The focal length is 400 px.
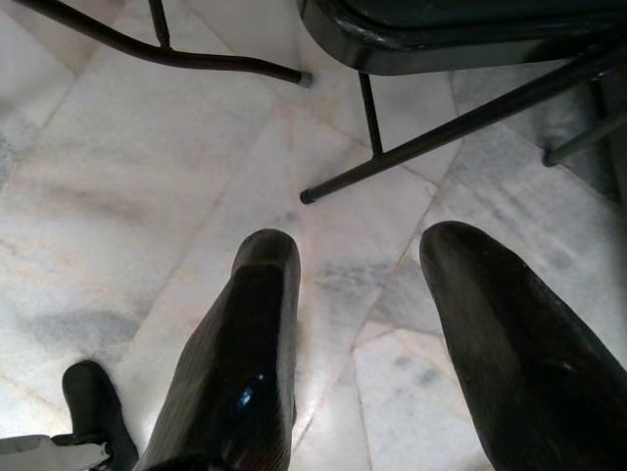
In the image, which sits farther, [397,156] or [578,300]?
[578,300]

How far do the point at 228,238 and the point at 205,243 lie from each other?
0.130ft

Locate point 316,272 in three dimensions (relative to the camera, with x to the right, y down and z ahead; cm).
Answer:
(0.4, 6.8, 66.0)

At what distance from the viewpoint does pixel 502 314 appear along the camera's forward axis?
0.066 m

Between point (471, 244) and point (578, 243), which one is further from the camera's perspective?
point (578, 243)

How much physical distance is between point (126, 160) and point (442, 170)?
0.540 meters

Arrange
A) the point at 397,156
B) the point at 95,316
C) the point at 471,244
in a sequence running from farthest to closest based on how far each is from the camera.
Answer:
the point at 95,316
the point at 397,156
the point at 471,244

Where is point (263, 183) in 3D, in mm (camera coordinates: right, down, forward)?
(-87, -81, 669)

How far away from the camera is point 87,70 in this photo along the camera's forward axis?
26.70 inches

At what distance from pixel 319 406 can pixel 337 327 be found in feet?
0.430

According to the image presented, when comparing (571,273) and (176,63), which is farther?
(571,273)

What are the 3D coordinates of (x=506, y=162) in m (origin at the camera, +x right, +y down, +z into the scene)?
(0.338, -0.121, 0.690)

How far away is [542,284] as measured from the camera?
7.2 cm

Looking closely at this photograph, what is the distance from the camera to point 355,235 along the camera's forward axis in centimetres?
66.7

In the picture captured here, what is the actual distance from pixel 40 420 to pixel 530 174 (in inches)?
35.90

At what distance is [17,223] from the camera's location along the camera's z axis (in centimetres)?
65.1

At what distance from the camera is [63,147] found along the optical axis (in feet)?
2.181

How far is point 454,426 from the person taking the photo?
2.120 ft

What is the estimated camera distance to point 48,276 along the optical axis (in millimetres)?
643

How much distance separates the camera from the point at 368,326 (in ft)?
2.151

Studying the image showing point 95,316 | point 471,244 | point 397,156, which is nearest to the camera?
point 471,244

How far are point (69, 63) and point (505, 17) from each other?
0.704m

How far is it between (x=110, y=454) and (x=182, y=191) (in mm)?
415
